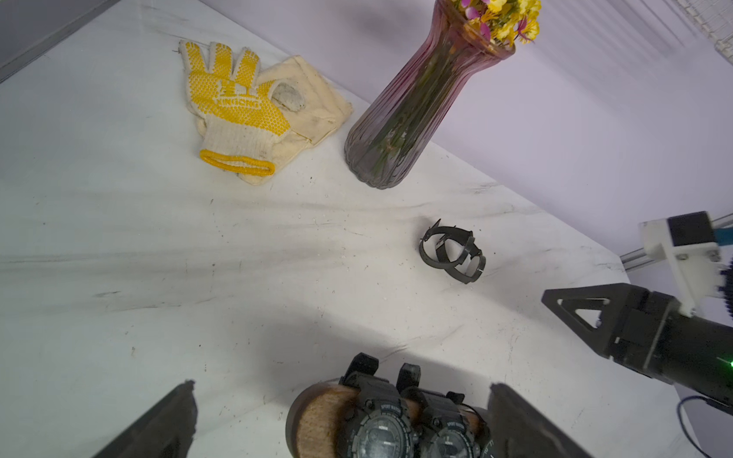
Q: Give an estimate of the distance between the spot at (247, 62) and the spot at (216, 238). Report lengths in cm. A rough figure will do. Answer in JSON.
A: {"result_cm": 26}
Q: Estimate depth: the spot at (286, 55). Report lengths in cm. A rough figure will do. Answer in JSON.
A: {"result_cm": 48}
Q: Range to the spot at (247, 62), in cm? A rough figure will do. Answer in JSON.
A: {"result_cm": 40}
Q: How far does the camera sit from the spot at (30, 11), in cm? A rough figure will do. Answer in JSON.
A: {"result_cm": 28}
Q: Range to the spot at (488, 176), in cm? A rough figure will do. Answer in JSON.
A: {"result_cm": 64}
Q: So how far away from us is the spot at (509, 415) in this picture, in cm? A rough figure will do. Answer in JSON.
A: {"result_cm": 9}
